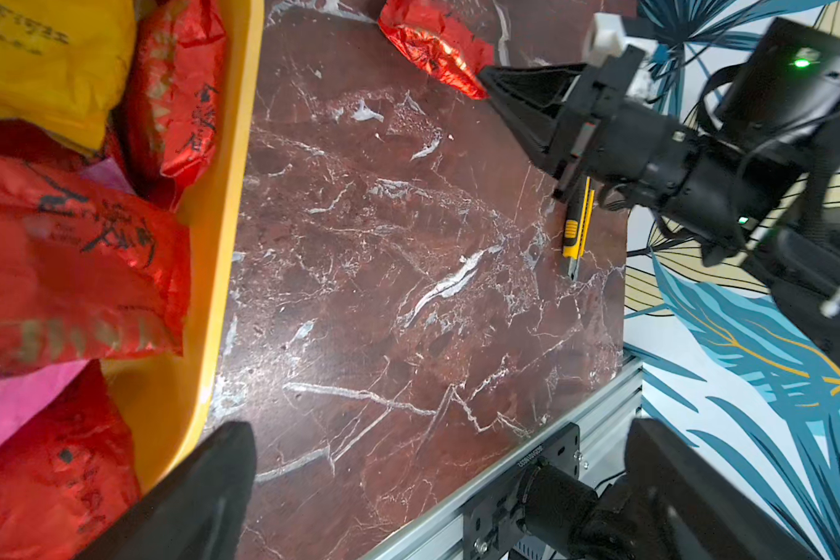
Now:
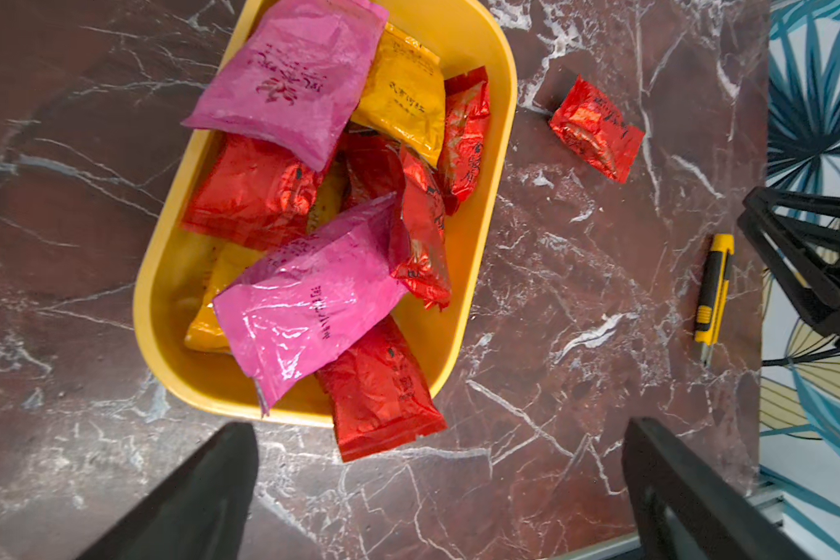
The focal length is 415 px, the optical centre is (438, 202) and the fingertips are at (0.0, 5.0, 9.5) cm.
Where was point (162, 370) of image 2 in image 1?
out of view
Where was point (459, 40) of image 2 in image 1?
out of view
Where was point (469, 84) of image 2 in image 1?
out of view
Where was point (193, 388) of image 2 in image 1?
out of view
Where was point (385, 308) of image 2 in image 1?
[43, 394]
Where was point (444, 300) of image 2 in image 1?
[157, 348]
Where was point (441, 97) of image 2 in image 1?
[121, 12]
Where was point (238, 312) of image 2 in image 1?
out of view
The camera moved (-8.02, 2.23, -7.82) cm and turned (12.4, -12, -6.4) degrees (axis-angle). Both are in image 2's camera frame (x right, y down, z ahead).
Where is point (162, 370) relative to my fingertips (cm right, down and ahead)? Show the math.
Match in image 1: out of view, so can't triangulate
Estimated depth ≈ 16.9 cm
Right of the camera ≈ -11.3 cm
Down from the camera ≈ 6.4 cm
Offset = (right, down, depth) − fingertips = (-11.3, 6.4, 16.9) − (0.0, 5.0, 9.5) = (-11.3, 1.4, 7.4) cm
Between the fingers? no
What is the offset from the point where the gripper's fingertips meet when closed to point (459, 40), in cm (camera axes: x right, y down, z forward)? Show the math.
Match in image 1: out of view, so can't triangulate
Estimated depth ≈ 28.3 cm
Right of the camera ≈ 1.5 cm
Down from the camera ≈ -10.3 cm
Offset = (right, down, depth) − fingertips = (1.5, -10.3, 28.3) − (0.0, 5.0, 9.5) = (1.5, -15.3, 18.8) cm
Between the fingers? no
